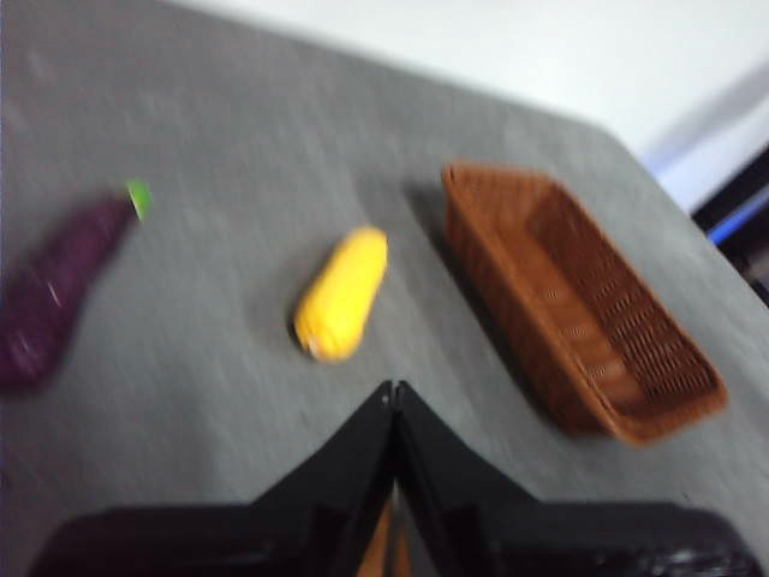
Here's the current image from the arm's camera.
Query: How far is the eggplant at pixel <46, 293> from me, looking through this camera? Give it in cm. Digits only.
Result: 28.5
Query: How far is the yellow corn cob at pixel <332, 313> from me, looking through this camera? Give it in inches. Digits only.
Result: 14.2
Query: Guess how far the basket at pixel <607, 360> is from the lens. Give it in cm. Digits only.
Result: 55.0
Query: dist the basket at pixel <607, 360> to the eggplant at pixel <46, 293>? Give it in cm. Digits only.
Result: 48.1
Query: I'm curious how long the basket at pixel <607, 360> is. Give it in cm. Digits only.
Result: 30.0
